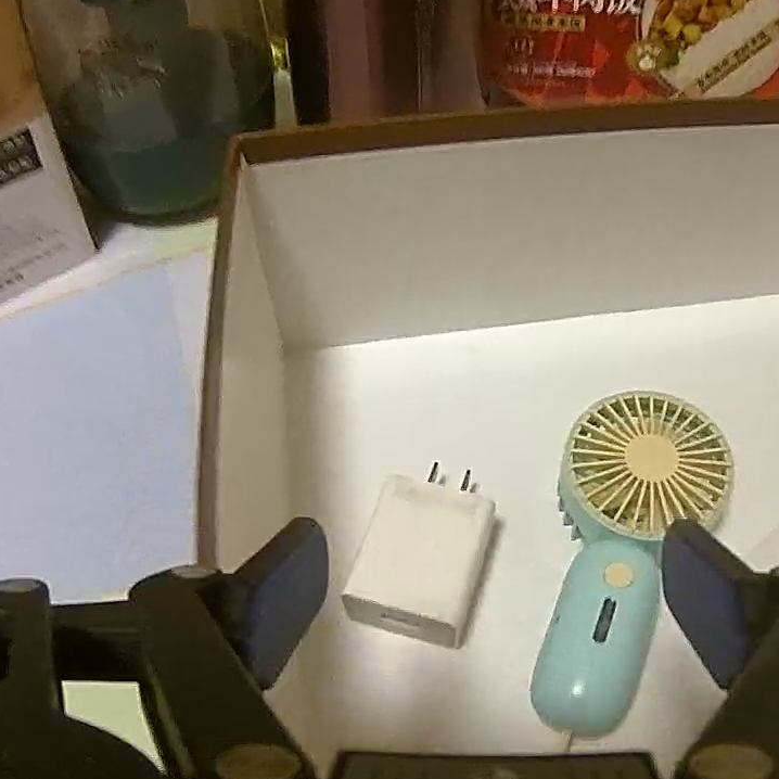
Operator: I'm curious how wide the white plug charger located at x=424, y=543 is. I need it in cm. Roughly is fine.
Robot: ~4 cm
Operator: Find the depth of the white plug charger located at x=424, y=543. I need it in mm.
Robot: ~268 mm
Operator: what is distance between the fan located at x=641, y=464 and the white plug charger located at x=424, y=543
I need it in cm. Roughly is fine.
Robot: ~8 cm
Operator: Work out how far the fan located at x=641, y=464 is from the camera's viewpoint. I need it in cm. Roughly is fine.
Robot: ~28 cm
